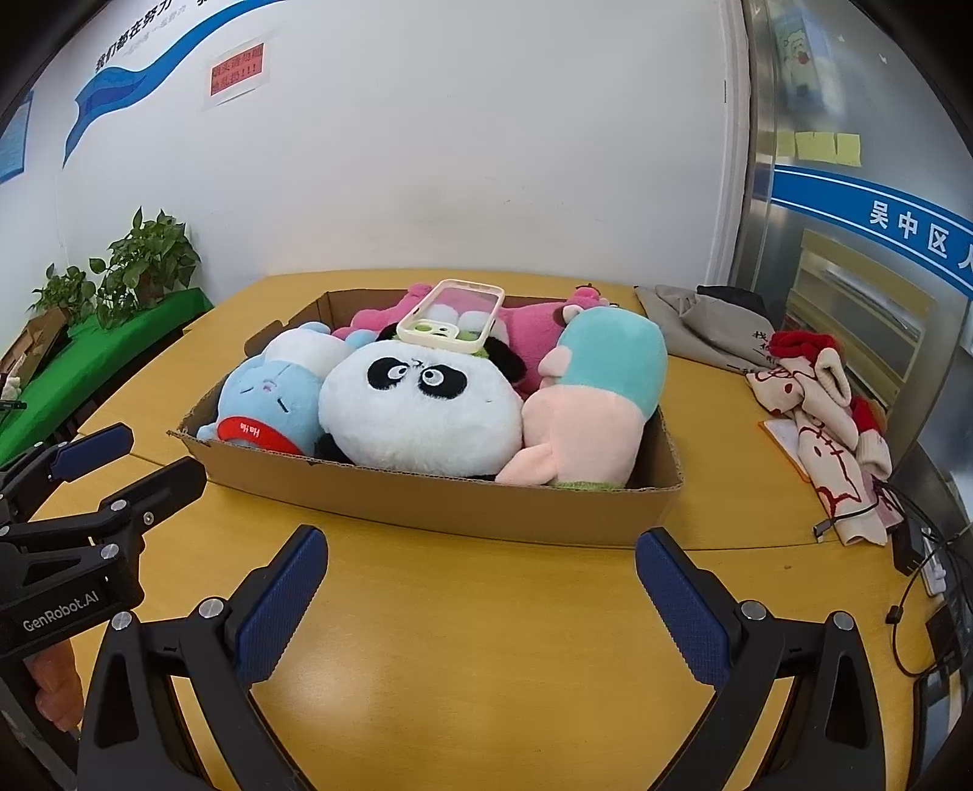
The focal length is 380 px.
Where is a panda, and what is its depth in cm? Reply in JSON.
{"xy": [407, 407], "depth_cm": 24.2}
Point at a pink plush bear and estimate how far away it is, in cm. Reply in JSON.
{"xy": [532, 330], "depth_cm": 37.7}
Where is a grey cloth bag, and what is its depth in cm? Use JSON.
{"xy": [717, 333], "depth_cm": 57.2}
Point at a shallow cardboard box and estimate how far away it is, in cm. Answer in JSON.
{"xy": [542, 515], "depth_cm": 25.3}
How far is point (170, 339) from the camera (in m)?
0.94
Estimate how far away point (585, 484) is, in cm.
24.5
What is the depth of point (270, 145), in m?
0.72
